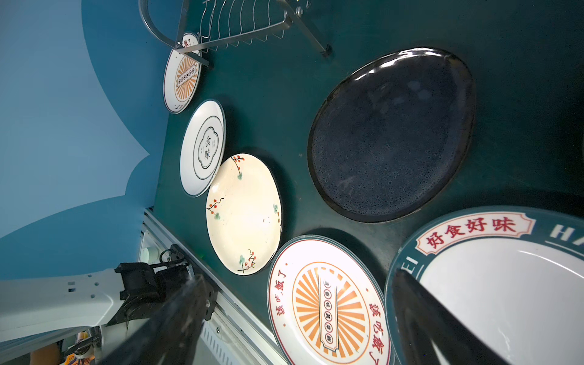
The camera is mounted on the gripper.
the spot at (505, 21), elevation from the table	0.0 cm.
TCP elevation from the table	18.4 cm.
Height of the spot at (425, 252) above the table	1.6 cm.
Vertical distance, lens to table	26.4 cm.
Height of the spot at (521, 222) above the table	1.8 cm.
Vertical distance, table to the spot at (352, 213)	1.6 cm.
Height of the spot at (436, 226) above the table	2.3 cm.
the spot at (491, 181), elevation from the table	0.0 cm.
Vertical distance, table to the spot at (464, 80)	1.8 cm.
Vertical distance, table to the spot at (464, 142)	1.7 cm.
